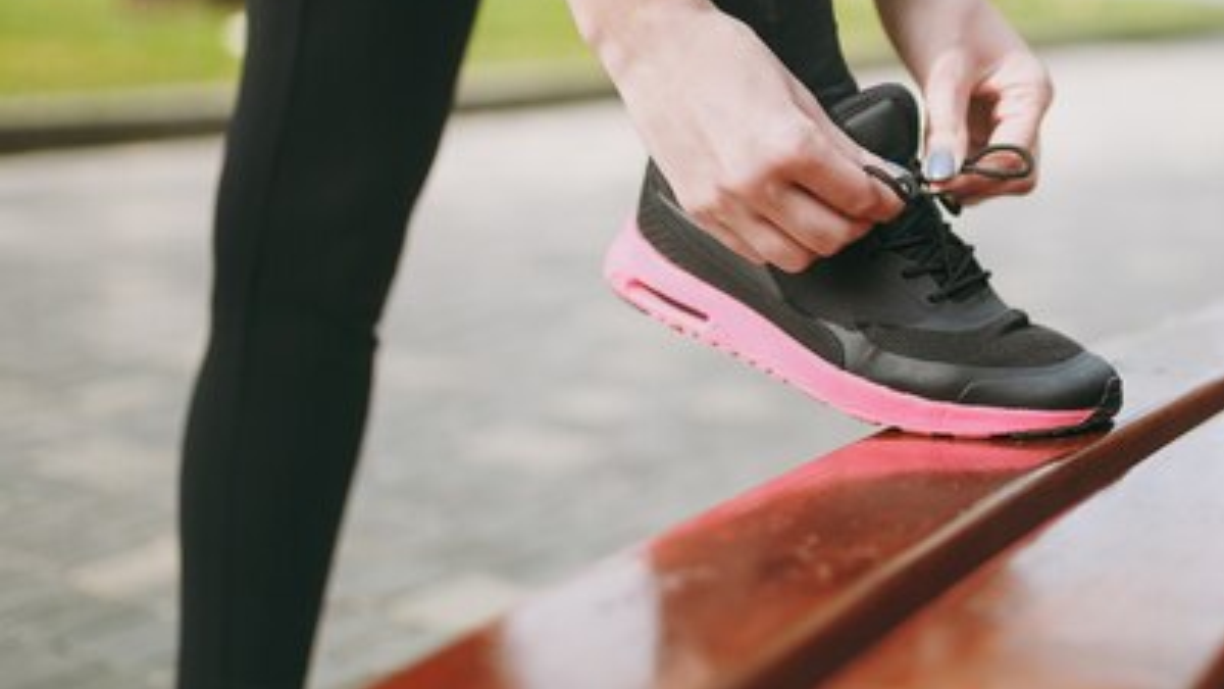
the shoe toe cap at pixel (1051, 387) z-depth - 1.5m
the pink sole at pixel (794, 356) observed depth - 1.6m
